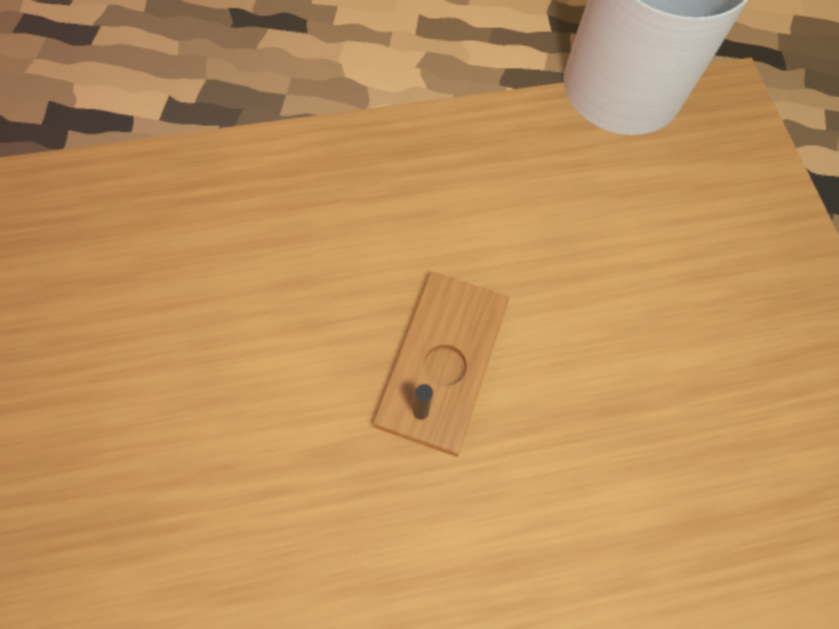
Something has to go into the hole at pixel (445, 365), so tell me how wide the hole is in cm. 2.3 cm.
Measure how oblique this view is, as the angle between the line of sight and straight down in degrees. 22°.
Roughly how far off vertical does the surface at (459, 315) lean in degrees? 90°.
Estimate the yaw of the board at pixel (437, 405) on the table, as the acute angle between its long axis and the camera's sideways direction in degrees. 71°.
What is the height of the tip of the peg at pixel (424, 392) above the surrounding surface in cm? 3.7 cm.
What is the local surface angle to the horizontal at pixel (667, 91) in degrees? 89°.
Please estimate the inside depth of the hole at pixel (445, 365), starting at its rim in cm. 0.7 cm.
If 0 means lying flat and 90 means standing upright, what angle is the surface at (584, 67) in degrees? 89°.
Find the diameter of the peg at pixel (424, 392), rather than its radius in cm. 0.8 cm.
